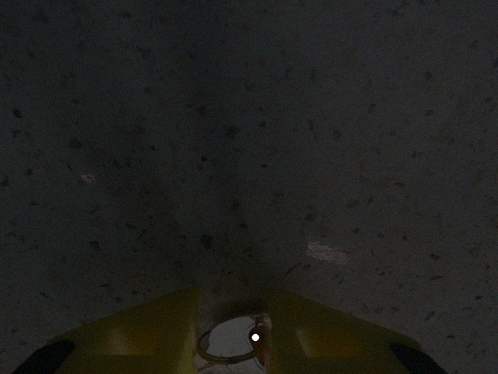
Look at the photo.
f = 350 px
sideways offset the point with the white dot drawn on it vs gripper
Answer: 0.007 metres right
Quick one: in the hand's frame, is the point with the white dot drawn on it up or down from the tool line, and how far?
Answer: 0.013 metres down
